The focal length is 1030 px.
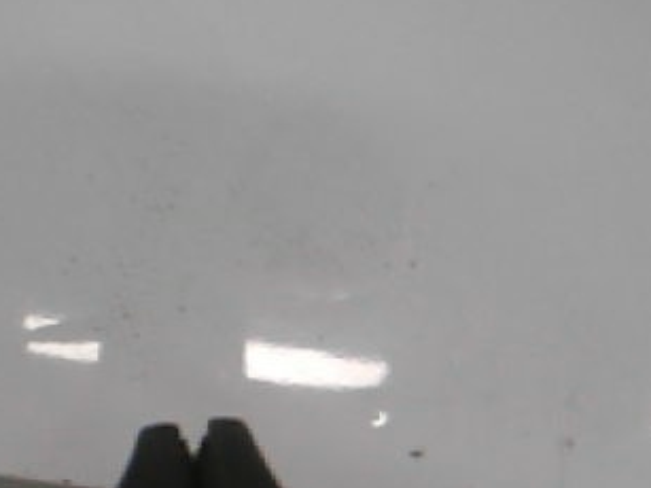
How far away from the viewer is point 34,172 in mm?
156

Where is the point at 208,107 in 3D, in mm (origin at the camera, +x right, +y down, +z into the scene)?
(-18, -21, 160)

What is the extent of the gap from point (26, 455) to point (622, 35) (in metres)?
0.11

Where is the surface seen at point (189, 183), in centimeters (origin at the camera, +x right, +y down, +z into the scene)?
(-2.1, -0.9, 15.9)

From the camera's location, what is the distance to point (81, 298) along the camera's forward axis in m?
0.16

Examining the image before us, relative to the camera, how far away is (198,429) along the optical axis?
156 mm

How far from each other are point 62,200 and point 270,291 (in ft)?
0.12

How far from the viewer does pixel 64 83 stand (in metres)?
0.16

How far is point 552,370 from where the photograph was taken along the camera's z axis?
0.540ft

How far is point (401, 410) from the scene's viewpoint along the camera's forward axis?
16.1 centimetres

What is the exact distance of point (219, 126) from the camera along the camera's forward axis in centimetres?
16.0

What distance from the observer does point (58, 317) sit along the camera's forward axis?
155mm

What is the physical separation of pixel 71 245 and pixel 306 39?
0.05 metres

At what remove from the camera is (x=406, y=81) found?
0.537 ft

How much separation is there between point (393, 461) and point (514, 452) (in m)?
0.02

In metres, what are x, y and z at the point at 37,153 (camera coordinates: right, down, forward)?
(-0.044, -0.014, 0.156)

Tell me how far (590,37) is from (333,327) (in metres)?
0.06

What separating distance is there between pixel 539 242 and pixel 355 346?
33mm
